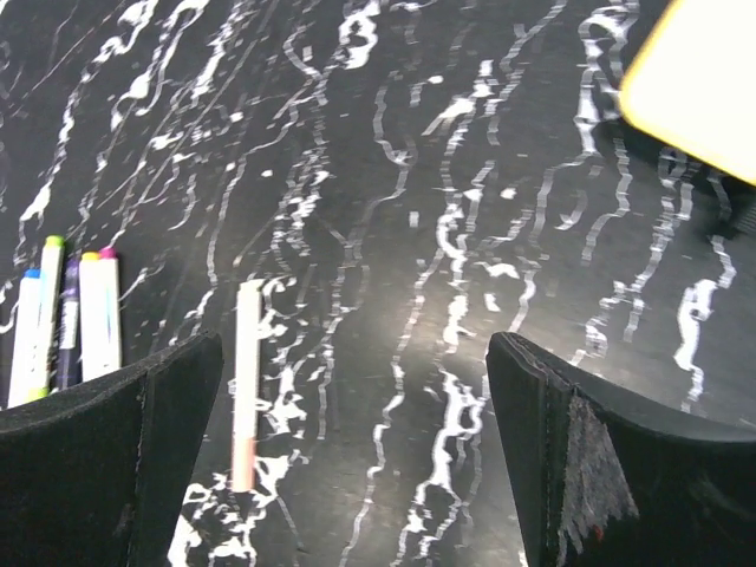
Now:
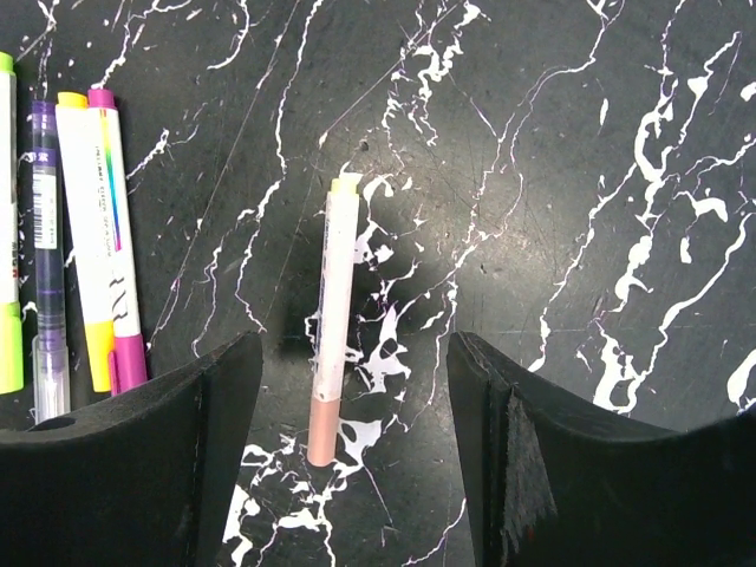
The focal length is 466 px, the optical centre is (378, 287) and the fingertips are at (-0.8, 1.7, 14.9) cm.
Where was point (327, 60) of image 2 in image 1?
[237, 215]
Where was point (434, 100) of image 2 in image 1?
[306, 228]
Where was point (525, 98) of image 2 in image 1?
[362, 219]
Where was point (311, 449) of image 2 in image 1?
[235, 480]
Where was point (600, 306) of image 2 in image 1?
[436, 350]
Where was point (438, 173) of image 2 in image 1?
[312, 272]
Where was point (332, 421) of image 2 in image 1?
[250, 455]
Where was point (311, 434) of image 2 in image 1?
[234, 467]
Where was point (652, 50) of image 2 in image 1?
[437, 178]
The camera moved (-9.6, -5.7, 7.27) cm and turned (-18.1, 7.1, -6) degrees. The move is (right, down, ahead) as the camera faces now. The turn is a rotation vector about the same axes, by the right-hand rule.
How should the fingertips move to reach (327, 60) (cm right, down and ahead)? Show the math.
Same point in image 1: (237, 215)
Lens distortion: small
Without the rotation = (237, 215) rotated by (18.1, -7.1, 6) degrees = (168, 21)
Parallax in x = 168 - 327 = -159 px
Pixels from centre = 168 - 378 = -210 px
Depth = (focal length × move right - pixels from centre × move ahead) / parallax = (466 × (-9.6) - (-210) × 7.27) / (-159) = (-4473.6 - (-1526.7)) / (-159) = -2946.9 / (-159) = 18.5 cm
Right of the camera = (x - centre x) × depth / focal length = (327 - 378) × 18.5 / 466 = -2.0 cm
Down from the camera = (y - centre y) × depth / focal length = (60 - 287) × 18.5 / 466 = -9.0 cm
From the fingertips = (right, down, depth) - fingertips = (-2.0, -9.0, 18.5) - (-0.8, 1.7, 14.9) = (-1.2, -10.7, 3.6) cm
Would the fingertips close on that exact spot? no
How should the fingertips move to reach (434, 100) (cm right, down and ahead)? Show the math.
Same point in image 1: (306, 228)
Lens distortion: small
Without the rotation = (306, 228) rotated by (18.1, -7.1, 6) degrees = (250, 51)
Parallax in x = 250 - 434 = -184 px
Pixels from centre = 250 - 378 = -128 px
Depth = (focal length × move right - pixels from centre × move ahead) / parallax = (466 × (-9.6) - (-128) × 7.27) / (-184) = (-4473.6 - (-930.56)) / (-184) = -3543.04 / (-184) = 19.3 cm
Right of the camera = (x - centre x) × depth / focal length = (434 - 378) × 19.3 / 466 = 2.3 cm
Down from the camera = (y - centre y) × depth / focal length = (100 - 287) × 19.3 / 466 = -7.7 cm
From the fingertips = (right, down, depth) - fingertips = (2.3, -7.7, 19.3) - (-0.8, 1.7, 14.9) = (3.1, -9.4, 4.4) cm
Would the fingertips close on that exact spot? no
